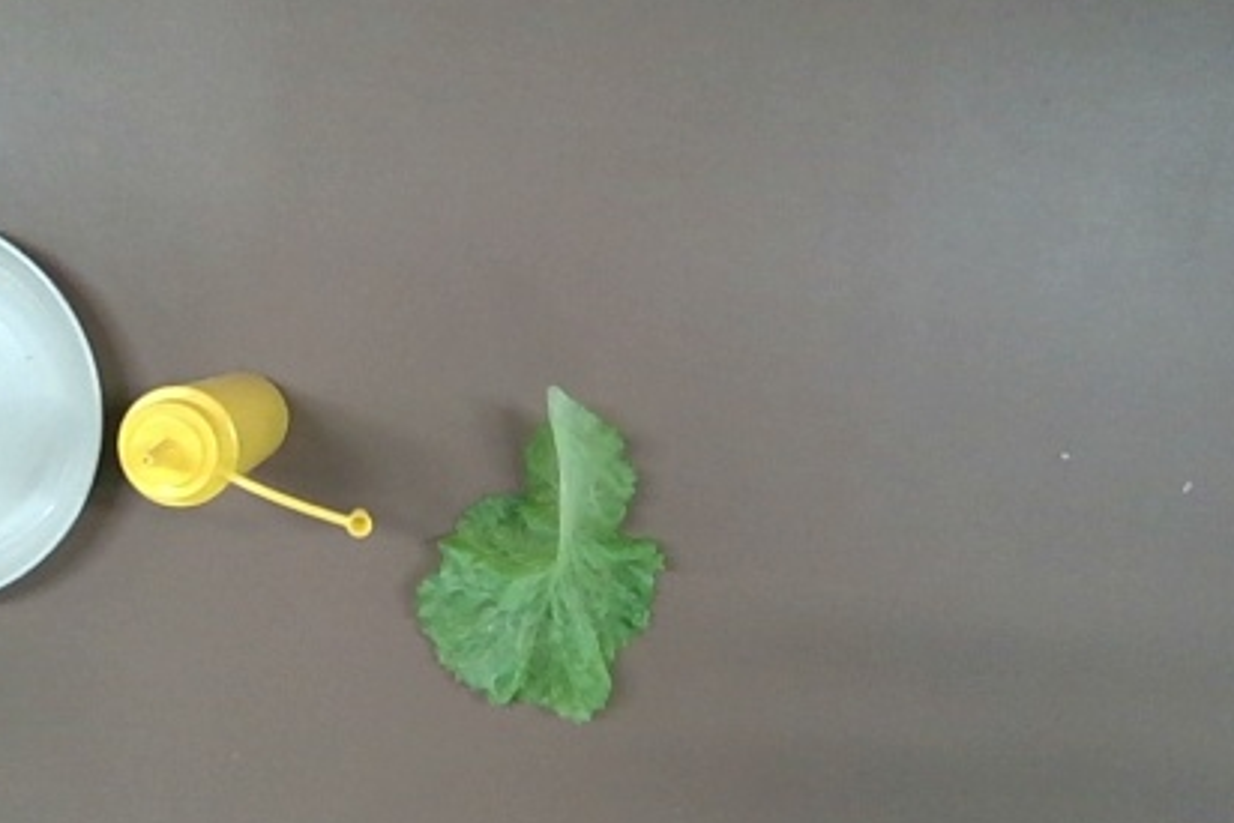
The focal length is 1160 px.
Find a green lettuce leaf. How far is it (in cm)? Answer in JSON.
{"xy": [537, 594], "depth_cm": 57.9}
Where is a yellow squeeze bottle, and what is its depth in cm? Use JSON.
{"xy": [190, 441], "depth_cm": 44.2}
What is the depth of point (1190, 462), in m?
0.582
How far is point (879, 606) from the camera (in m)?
0.596
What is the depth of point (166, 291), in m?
0.583
